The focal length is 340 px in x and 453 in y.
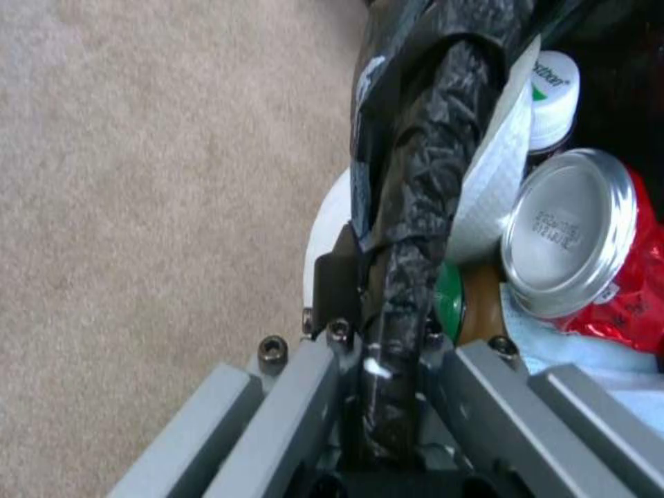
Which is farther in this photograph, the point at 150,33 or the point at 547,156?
the point at 150,33

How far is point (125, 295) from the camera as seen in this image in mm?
419

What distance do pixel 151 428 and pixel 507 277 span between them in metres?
0.40

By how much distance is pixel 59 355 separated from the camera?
1.227 feet

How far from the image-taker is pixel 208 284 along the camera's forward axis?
46.7 centimetres

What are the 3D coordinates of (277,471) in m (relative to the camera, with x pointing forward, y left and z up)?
(0.063, 0.010, -0.031)

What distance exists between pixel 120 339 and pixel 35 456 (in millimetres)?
109

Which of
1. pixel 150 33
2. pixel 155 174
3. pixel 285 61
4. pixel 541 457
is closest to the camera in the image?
pixel 541 457

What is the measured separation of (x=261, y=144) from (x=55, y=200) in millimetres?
286

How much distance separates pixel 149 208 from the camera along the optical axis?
46.3 centimetres

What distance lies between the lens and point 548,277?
0.14 m

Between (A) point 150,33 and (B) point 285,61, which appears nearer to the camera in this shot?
(A) point 150,33

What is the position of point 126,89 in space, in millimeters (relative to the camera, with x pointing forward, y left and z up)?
(499, 304, 177)

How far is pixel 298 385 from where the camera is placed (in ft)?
0.26

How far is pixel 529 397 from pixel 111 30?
0.65 metres

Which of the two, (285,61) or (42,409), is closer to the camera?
(42,409)

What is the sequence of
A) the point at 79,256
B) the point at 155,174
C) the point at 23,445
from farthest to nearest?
the point at 155,174 → the point at 79,256 → the point at 23,445

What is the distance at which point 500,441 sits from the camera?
7.5 centimetres

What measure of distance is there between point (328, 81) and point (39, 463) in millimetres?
617

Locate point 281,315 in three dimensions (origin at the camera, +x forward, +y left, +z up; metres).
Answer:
(0.498, 0.074, -0.074)

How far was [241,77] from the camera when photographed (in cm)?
59.7

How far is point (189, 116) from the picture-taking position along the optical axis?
20.91 inches

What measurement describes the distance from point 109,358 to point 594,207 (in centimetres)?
46.0
